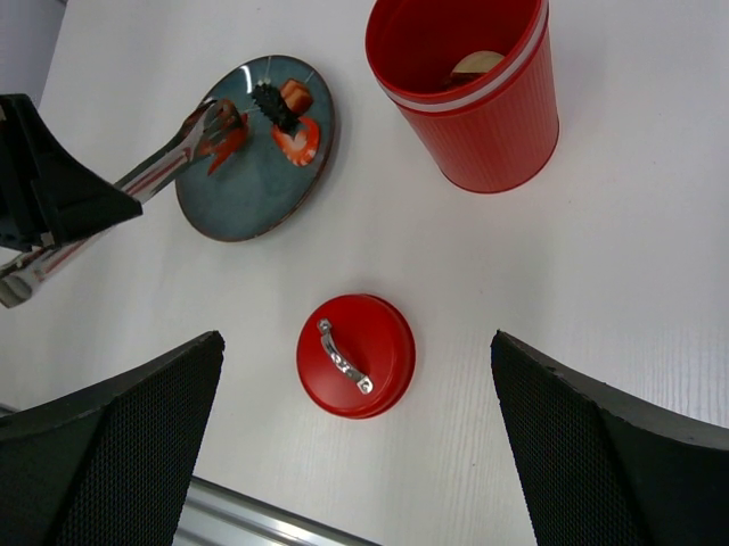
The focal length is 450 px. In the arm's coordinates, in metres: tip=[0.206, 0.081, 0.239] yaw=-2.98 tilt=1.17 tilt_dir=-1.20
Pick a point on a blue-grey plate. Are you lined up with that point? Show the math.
Blue-grey plate: pixel (236, 204)
Going straight down, the gripper lands at: (481, 367)
Error right in the image: about -0.251 m
Error up in the image: about 0.179 m
Image right, in the arm's axes = (cos(yaw), sin(yaw)) = (cos(-2.98), sin(-2.98)) = (-0.987, -0.161)
Image up, in the arm's axes = (-sin(yaw), cos(yaw)) = (0.161, -0.987)
Move = error right * image right + error up * image up = -0.251 * (-0.987, -0.161) + 0.179 * (0.161, -0.987) = (0.277, -0.136) m
Target = tip + move = (0.206, 0.081) + (0.277, -0.136) = (0.483, -0.055) m
Distance to move = sqrt(0.277^2 + (-0.136)^2) = 0.309 m
Lined up (within 0.02 m)? 0.309 >= 0.02, so no
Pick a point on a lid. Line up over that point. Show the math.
Lid: pixel (355, 352)
Going straight down, the gripper lands at: (481, 367)
Error right in the image: about -0.100 m
Error up in the image: about 0.013 m
Image right, in the arm's axes = (cos(yaw), sin(yaw)) = (cos(-2.98), sin(-2.98)) = (-0.987, -0.161)
Image up, in the arm's axes = (-sin(yaw), cos(yaw)) = (0.161, -0.987)
Move = error right * image right + error up * image up = -0.100 * (-0.987, -0.161) + 0.013 * (0.161, -0.987) = (0.101, 0.003) m
Target = tip + move = (0.206, 0.081) + (0.101, 0.003) = (0.307, 0.084) m
Distance to move = sqrt(0.101^2 + 0.003^2) = 0.101 m
Lined up before the move (within 0.02 m)? 0.101 >= 0.02, so no
